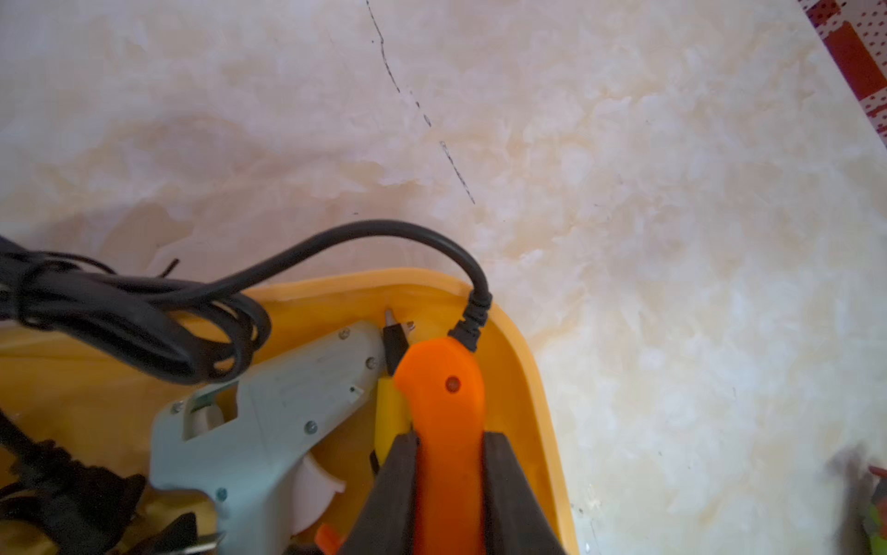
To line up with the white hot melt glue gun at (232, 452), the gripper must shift left.
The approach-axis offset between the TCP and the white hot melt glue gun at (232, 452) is 0.014 meters.
